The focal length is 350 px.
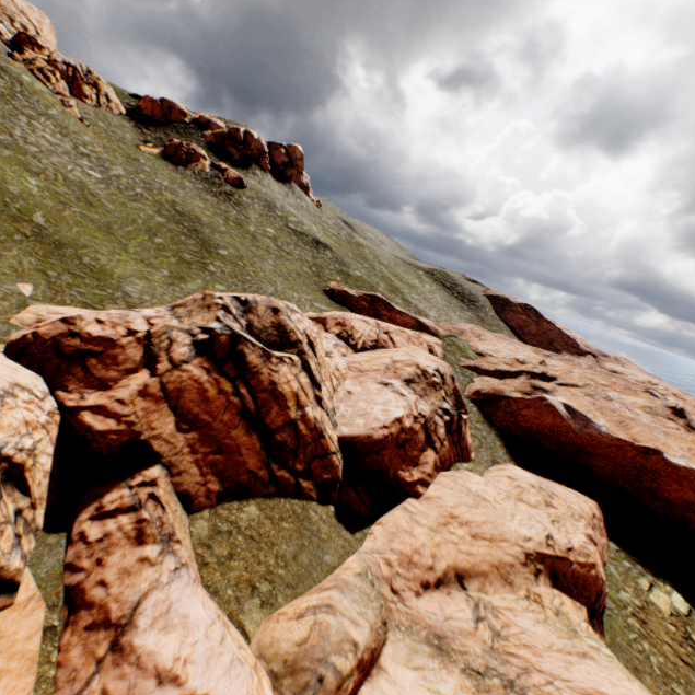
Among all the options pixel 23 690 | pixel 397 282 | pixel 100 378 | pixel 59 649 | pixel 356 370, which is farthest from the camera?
pixel 397 282

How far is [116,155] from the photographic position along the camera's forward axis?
42840 millimetres

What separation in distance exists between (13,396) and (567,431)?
42467 mm

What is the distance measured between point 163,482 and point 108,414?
3694 millimetres

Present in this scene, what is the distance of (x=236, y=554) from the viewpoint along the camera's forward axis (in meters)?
15.5

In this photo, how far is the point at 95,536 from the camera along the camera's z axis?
13.1 m

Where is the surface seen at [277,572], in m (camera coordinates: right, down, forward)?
(-3.11, 10.02, 15.62)

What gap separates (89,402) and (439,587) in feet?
62.4

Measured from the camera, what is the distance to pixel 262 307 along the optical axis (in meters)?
22.4

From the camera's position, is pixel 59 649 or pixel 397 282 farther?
pixel 397 282

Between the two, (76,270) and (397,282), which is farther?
(397,282)

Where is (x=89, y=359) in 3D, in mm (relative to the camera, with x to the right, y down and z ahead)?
(-11737, 533, 15946)

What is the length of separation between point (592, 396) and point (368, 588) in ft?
134

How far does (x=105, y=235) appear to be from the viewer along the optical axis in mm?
29172

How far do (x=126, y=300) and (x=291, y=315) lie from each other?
11930mm

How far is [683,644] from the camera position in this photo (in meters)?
24.6

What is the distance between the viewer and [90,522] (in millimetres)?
13441

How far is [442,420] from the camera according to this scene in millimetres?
26125

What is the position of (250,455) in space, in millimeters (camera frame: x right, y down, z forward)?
(-5013, 5567, 18070)

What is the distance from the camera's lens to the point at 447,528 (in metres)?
20.4

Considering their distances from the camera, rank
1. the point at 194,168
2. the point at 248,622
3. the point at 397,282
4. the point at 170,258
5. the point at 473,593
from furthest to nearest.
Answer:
the point at 397,282 → the point at 194,168 → the point at 170,258 → the point at 473,593 → the point at 248,622

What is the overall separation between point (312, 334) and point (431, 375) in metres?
10.4

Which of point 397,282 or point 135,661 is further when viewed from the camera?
point 397,282
